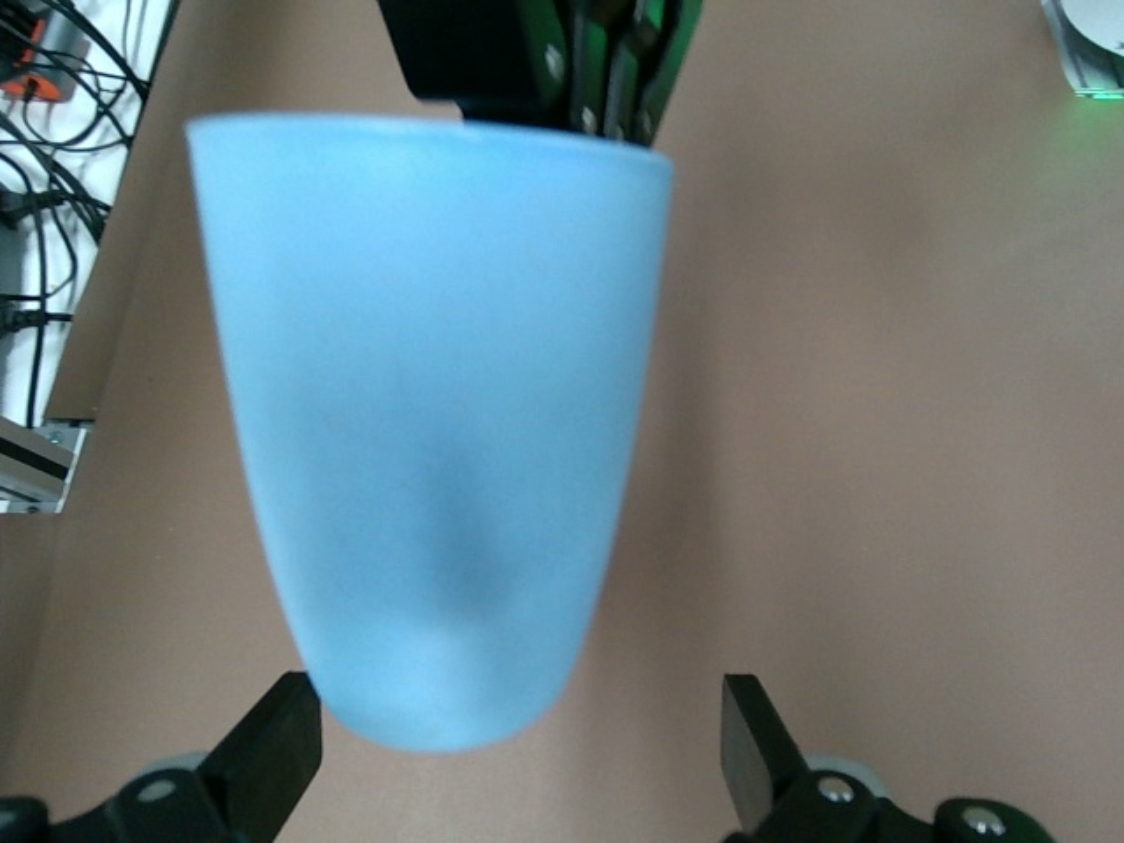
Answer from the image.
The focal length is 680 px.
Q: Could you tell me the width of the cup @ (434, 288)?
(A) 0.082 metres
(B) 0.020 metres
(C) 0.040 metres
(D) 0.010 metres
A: A
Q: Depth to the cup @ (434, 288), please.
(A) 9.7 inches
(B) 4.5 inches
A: B
